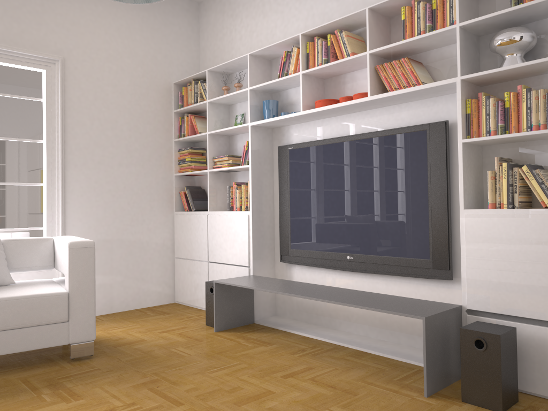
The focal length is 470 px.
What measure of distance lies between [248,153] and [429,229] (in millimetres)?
1895

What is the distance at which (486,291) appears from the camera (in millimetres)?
2762

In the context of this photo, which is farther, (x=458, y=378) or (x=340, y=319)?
(x=340, y=319)

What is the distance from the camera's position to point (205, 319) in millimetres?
4259

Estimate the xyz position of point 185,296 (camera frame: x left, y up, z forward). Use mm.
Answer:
(952, -1094, 5131)

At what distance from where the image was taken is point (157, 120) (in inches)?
206

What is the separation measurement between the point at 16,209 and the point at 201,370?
8.01 ft

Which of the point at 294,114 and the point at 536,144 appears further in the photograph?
the point at 294,114

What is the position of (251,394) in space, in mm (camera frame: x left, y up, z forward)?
(128, -1118, 2671)

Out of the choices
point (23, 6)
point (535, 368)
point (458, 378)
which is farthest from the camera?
point (23, 6)

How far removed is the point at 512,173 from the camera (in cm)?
275

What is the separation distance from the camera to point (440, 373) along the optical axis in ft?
8.81

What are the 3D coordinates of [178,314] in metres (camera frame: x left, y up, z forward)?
(0.95, -1.18, 4.72)

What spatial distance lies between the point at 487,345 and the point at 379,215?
1.34 meters

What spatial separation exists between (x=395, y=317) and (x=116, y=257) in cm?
286

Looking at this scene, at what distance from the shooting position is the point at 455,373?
281 cm

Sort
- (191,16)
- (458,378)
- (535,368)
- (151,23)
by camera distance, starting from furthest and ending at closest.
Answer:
(191,16), (151,23), (458,378), (535,368)

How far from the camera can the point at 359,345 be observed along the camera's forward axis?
3.50 metres

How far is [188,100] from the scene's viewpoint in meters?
5.19

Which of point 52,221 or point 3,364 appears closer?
point 3,364

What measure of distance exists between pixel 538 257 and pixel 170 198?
3.79m

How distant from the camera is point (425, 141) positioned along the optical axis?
3296mm

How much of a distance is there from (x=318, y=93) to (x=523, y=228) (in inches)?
79.5
